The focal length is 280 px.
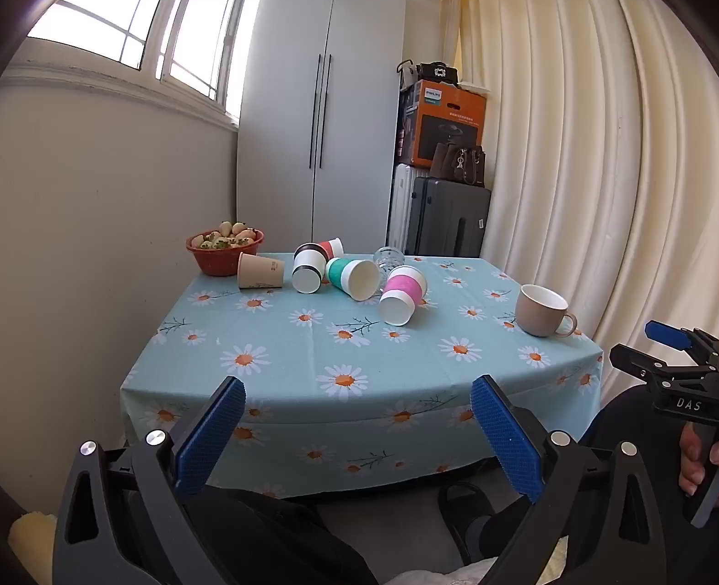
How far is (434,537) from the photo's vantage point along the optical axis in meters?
0.42

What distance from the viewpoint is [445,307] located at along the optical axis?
516mm

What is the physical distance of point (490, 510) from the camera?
434 mm

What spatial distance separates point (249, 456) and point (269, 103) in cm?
179.7

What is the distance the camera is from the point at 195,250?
50.5 cm

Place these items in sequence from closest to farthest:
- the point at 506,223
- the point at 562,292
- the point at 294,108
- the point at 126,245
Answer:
the point at 126,245
the point at 562,292
the point at 506,223
the point at 294,108

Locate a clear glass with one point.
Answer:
(389,259)

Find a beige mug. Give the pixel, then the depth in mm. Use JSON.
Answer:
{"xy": [541, 309], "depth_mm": 406}

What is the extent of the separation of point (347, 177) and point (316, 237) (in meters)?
0.44

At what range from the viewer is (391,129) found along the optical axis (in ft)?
5.22

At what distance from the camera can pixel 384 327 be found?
0.44 metres

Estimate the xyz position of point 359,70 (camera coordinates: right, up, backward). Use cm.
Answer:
(-0.4, 139.4, -138.0)

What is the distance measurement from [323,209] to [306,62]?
101.2 centimetres

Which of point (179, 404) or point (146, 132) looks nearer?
point (179, 404)

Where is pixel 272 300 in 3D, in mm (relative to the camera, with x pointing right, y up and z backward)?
(-155, -14, -487)

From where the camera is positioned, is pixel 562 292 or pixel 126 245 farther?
pixel 562 292

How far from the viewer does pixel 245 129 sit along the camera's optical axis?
1436 mm

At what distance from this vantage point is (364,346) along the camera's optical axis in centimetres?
39.0

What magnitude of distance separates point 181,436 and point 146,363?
1.088 feet
